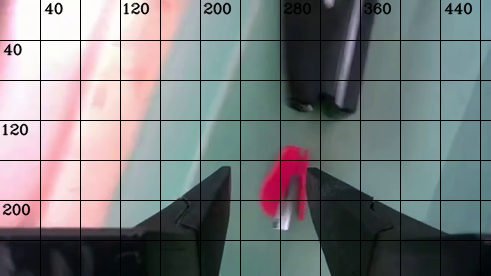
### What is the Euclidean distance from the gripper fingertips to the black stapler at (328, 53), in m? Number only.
0.070

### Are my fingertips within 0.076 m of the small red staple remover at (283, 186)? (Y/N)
Y

